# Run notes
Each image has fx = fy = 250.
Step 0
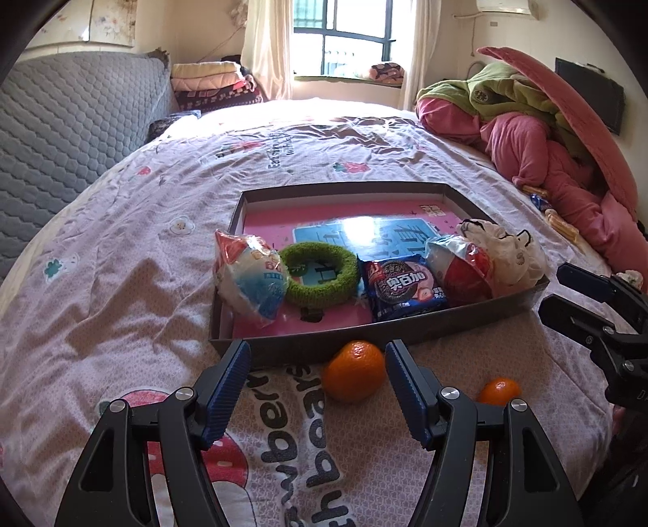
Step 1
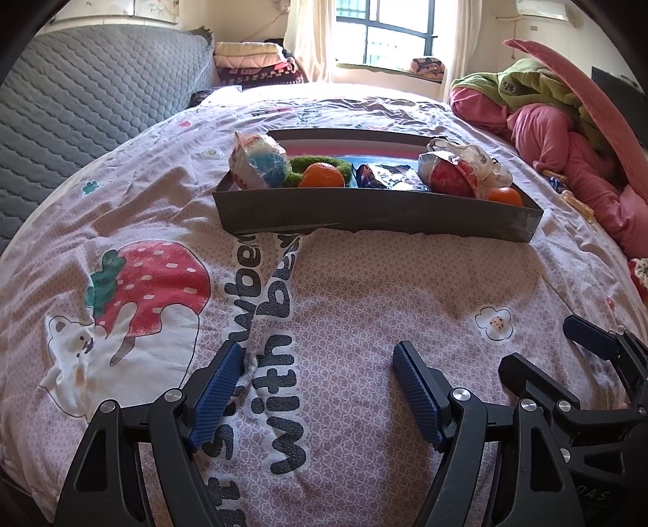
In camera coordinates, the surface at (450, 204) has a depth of 16.8 cm.
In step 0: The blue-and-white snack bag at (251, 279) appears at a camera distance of 15.3 cm.
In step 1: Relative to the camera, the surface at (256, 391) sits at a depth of 10.6 cm.
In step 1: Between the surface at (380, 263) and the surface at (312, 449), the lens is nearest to the surface at (312, 449).
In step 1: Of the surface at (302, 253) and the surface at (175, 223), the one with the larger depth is the surface at (175, 223).
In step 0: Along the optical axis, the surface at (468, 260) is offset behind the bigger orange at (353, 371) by 3.3 cm.
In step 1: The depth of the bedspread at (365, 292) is 14.7 cm.
